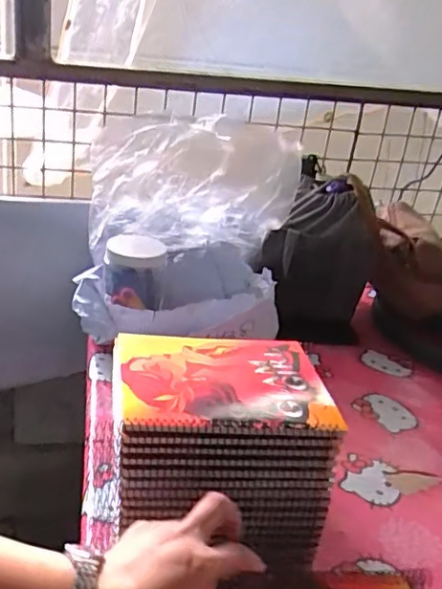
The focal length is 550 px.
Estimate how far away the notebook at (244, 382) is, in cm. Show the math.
Opposite edges: (113, 378), (326, 387)
True span ~ 20.8 cm
Apparent span = sqrt((326 - 113)**2 + (387 - 378)**2) = 213 px
Distance from the camera = focal length * true span / apparent span = 550 * 20.8 / 213 = 53.7 cm
